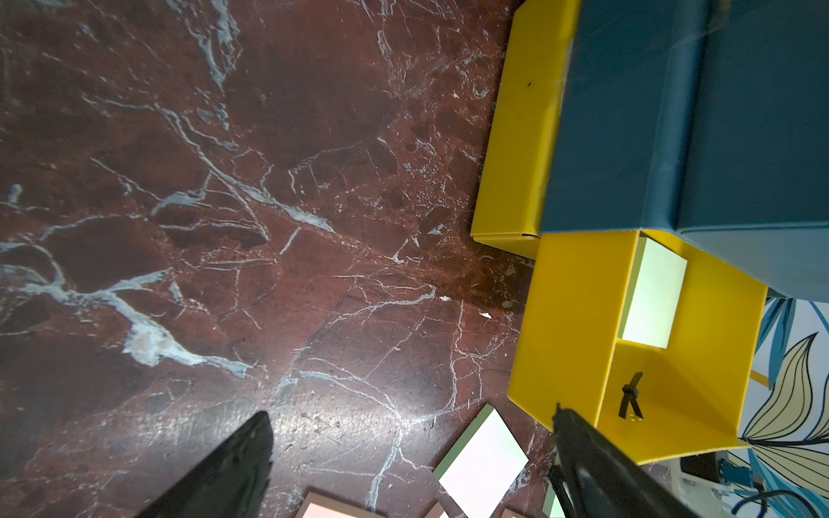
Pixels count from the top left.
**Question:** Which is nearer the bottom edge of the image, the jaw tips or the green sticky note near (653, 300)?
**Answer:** The jaw tips

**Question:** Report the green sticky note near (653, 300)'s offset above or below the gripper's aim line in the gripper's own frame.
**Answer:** 0.049 meters down

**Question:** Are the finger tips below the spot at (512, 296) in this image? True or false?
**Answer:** True

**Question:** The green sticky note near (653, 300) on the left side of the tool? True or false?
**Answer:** False

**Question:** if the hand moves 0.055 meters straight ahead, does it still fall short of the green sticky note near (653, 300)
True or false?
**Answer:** True

